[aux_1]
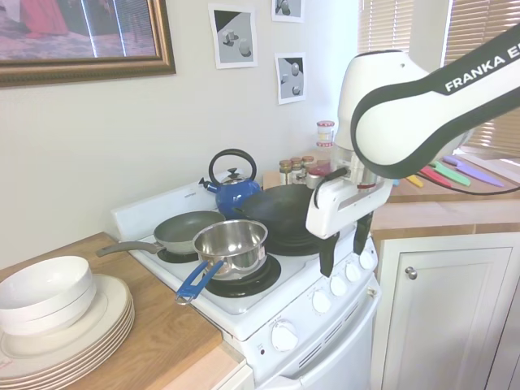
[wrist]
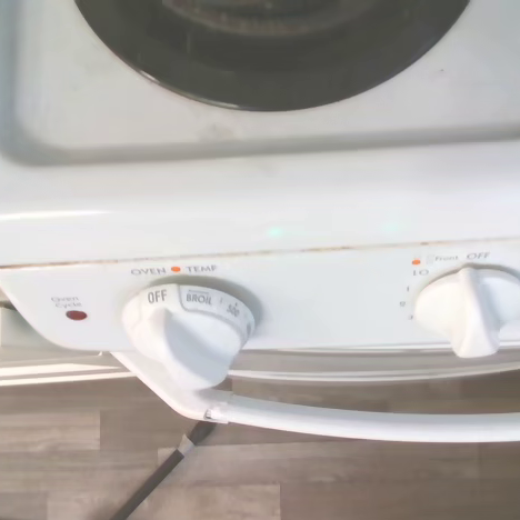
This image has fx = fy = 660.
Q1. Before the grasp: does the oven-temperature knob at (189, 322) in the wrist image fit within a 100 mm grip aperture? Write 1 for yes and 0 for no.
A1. 1

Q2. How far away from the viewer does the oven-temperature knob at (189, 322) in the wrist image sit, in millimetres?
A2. 294 mm

